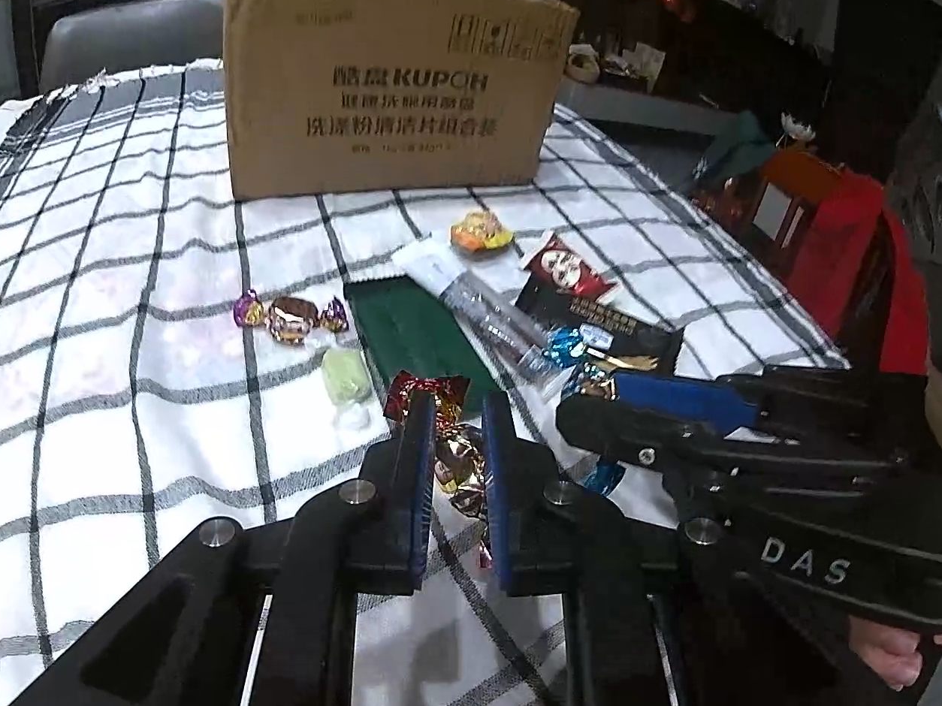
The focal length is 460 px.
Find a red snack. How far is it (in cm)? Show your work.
Pixel: (553, 260)
Edges: (536, 248), (600, 297)
Span in pixels = √((600 - 536)² + (297 - 248)²) = 81 px
True span ≈ 4.9 cm
Distance from the camera = focal length × true span / span in pixels = 460 × 4.9 / 81 = 27.8 cm
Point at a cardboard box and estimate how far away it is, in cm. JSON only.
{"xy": [360, 79], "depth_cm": 26.0}
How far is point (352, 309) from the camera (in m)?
0.23
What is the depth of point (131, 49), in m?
0.51
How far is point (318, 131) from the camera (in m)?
0.28
